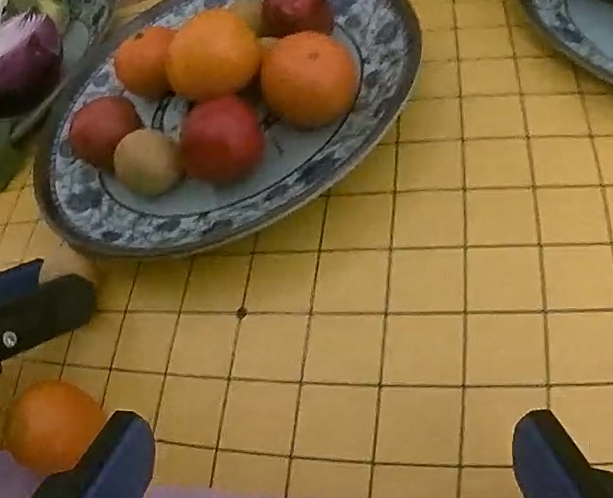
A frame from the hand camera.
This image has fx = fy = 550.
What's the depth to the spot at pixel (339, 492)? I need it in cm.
13.8 cm.

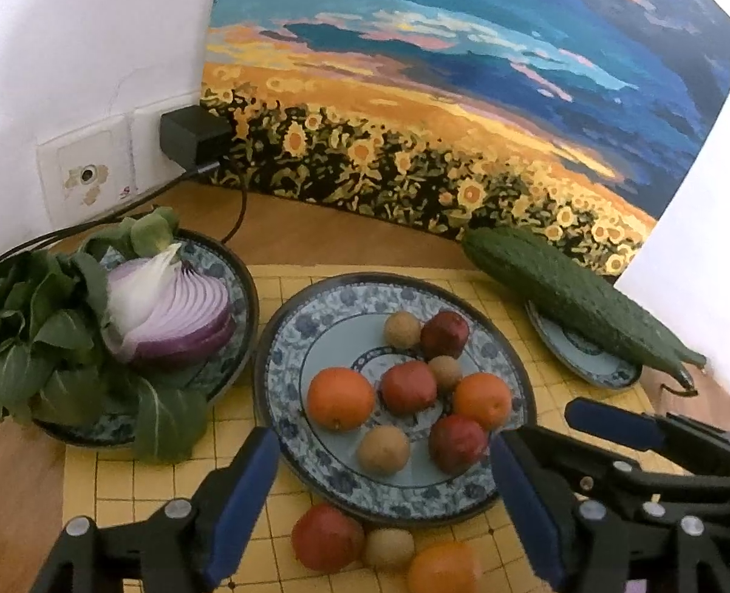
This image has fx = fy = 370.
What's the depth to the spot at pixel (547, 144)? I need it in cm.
29.6 cm.

